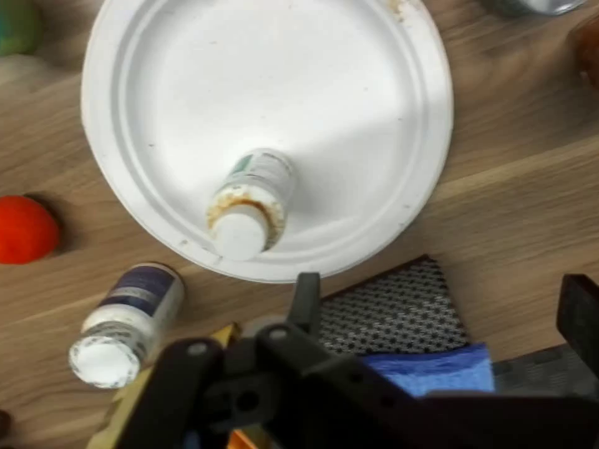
Hey, can you tell me if the white bottle located at (246, 212) is wider than 0.08 m? Answer: No
Up or down in the image: which way must the white bottle located at (246, 212) move to reach the white plate located at (310, 78)? Answer: Up
